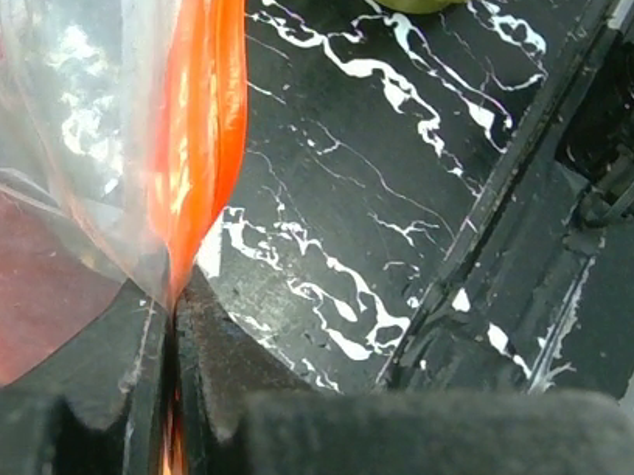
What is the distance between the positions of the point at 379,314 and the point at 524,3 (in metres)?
0.25

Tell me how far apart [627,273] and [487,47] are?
16.8 centimetres

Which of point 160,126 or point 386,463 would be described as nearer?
point 386,463

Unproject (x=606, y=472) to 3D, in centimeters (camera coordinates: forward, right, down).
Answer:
(3.5, 1.3, 1.1)

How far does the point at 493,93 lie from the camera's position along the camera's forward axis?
1.502 feet

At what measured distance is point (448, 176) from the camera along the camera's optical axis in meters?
0.43

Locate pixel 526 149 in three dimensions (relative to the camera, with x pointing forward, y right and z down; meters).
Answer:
(0.459, 0.129, -0.057)

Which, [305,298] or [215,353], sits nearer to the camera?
[215,353]

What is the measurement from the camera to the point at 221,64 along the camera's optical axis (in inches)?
4.61

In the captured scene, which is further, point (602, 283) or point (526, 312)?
point (602, 283)

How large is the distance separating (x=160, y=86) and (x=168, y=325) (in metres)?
0.04

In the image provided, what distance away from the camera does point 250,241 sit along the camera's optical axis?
360 mm

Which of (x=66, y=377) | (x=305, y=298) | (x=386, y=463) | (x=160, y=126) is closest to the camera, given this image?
(x=386, y=463)

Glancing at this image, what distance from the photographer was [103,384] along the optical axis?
0.259ft

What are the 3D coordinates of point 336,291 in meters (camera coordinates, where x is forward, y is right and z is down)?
(0.376, 0.008, 0.029)

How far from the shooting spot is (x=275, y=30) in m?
0.40

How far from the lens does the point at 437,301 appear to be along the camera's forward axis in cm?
40.3

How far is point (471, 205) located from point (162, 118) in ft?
1.10

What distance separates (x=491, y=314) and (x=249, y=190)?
0.524 feet

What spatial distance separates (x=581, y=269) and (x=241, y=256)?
8.74 inches

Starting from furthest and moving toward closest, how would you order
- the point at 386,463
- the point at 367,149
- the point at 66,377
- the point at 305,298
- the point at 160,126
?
the point at 367,149
the point at 305,298
the point at 160,126
the point at 66,377
the point at 386,463

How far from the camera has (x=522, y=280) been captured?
0.43 m

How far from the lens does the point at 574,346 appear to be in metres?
0.44
